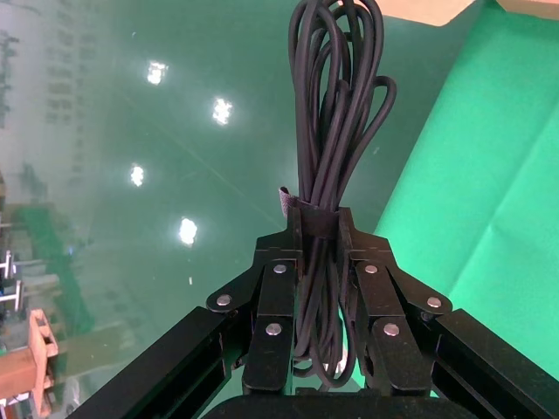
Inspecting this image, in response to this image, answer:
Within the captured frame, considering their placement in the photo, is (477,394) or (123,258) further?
(123,258)

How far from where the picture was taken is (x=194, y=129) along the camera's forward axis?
0.763m

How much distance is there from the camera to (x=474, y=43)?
0.387m

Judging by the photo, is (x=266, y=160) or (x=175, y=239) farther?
(x=175, y=239)

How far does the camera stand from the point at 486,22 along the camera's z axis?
37.7 cm

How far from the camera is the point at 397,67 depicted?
449mm

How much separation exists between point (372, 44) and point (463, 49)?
316 mm

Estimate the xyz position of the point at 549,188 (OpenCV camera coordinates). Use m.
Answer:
(0.260, -0.021, 0.350)

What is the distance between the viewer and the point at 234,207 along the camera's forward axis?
69.2 centimetres

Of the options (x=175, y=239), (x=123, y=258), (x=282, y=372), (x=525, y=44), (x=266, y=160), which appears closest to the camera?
(x=282, y=372)

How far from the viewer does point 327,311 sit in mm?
162

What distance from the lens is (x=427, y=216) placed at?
43.8cm

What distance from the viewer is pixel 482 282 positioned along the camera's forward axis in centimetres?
40.0

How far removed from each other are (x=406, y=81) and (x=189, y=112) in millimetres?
468

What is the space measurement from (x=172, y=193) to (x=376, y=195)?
0.505 m

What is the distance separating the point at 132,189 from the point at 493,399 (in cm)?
99.7

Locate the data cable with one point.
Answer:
(332, 113)

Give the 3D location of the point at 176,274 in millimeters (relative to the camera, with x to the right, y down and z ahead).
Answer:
(-228, 146, 859)
